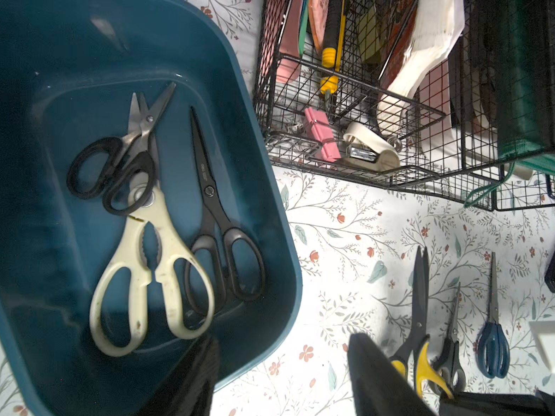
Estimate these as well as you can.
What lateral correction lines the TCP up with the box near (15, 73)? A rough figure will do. Roughly 0.18 metres to the left.
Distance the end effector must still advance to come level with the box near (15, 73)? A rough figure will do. 0.12 metres.
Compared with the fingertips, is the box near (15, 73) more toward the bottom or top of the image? The box near (15, 73) is closer to the top edge than the fingertips.
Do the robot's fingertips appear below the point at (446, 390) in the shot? No.
